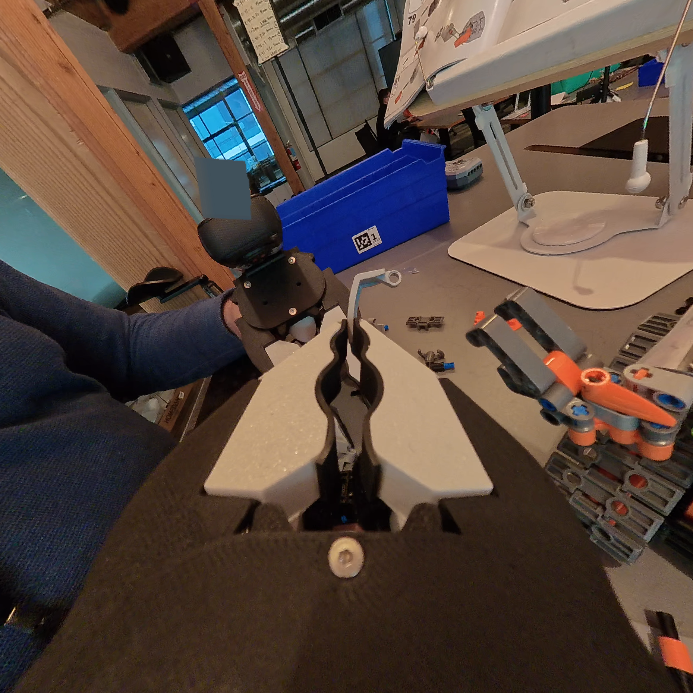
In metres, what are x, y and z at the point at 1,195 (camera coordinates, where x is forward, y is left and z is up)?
(2.312, 2.598, 1.139)

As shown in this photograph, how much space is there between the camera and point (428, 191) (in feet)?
1.420

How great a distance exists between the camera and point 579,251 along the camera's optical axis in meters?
0.289

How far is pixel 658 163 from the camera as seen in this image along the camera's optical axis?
0.350 m

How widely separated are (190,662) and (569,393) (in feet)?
0.382

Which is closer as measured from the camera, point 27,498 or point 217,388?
point 27,498

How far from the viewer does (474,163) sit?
1.716 ft

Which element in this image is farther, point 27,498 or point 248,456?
point 27,498

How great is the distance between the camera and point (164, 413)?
2236mm

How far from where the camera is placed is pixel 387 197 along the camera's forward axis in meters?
0.431

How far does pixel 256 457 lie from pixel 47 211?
81.1 cm

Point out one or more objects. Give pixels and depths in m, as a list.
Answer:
- blue sleeve (128,341): 0.388 m
- white book stand (573,240): 0.296 m
- open booklet (457,35): 0.254 m
- thin light-grey bent beam (355,297): 0.144 m
- blue bin (364,201): 0.430 m
- tracked model (619,418): 0.091 m

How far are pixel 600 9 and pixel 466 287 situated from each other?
0.668 ft

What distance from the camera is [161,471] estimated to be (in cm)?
6.7

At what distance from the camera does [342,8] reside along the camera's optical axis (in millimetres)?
4731

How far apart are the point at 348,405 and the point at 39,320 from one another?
318 mm

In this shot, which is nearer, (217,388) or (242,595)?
(242,595)

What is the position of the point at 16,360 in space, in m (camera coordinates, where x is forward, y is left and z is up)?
(0.227, 0.246, -0.011)
